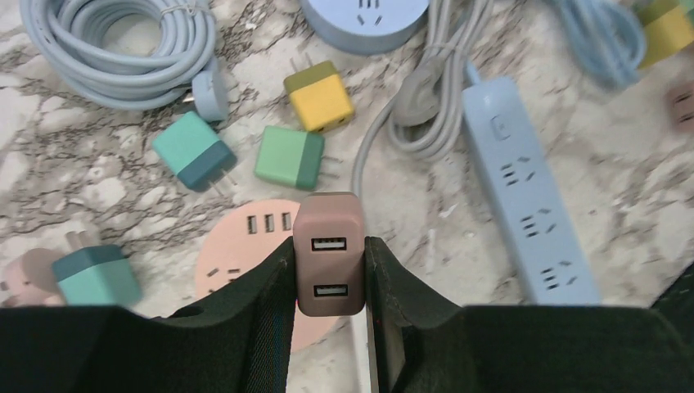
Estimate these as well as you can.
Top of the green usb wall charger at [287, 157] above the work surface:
1 inch.
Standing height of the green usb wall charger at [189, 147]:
1 inch.
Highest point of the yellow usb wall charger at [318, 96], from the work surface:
1 inch.
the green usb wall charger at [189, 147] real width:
2 inches.
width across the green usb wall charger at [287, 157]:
2 inches.
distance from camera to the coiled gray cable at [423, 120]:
10 inches.
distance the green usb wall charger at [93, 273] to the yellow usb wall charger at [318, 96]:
8 inches.
